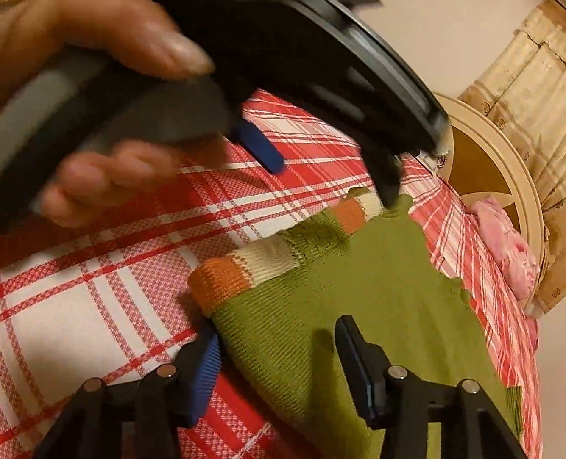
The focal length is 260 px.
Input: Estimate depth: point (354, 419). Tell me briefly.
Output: From the lens, point (354, 419) is about 10.0 cm away.
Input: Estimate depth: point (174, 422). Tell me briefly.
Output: From the lens, point (174, 422) is about 5.3 cm away.
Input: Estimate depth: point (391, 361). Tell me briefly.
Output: From the lens, point (391, 361) is about 14.2 cm away.
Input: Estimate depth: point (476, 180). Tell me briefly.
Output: From the lens, point (476, 180) is about 128.0 cm away.
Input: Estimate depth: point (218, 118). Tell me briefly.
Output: From the lens, point (218, 118) is about 9.9 cm away.
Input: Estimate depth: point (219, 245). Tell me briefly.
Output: From the lens, point (219, 245) is about 15.8 cm away.
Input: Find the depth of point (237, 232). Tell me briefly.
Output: Point (237, 232) lies at roughly 17.5 cm from the camera.
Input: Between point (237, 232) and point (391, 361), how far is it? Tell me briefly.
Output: Measured point to point, point (391, 361) and point (237, 232) are 13.5 cm apart.
